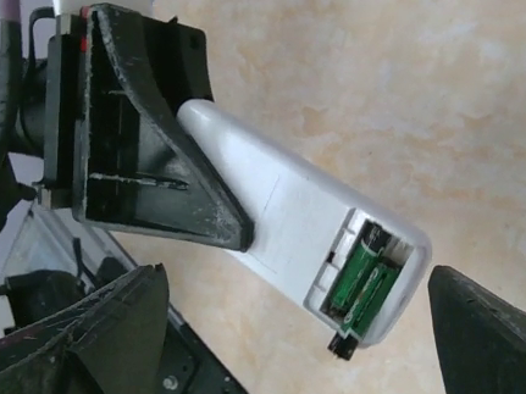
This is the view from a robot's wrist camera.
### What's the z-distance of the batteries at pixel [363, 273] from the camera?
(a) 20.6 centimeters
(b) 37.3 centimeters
(a) 20.6 centimeters

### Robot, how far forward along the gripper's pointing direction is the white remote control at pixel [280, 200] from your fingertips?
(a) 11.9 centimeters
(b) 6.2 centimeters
(b) 6.2 centimeters

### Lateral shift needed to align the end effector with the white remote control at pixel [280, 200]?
Left 0.8 centimeters.

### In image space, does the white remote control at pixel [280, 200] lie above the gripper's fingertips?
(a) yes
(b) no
(a) yes

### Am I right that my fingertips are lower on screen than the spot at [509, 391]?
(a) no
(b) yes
(a) no

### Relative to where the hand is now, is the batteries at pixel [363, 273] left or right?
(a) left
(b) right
(b) right

